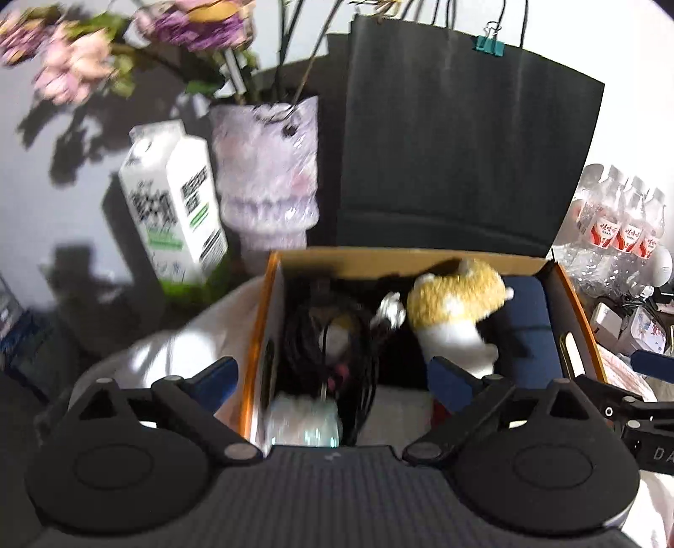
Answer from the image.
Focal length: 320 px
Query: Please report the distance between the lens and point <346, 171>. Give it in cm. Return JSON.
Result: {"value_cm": 28.7}
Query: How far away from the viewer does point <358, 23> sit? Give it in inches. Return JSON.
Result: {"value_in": 7.6}
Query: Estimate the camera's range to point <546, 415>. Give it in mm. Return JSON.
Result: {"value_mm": 63}
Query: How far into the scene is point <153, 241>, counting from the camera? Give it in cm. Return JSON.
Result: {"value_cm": 30.3}
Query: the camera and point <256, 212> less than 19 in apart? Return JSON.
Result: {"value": true}
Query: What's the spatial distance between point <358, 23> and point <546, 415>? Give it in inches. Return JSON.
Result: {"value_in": 11.1}
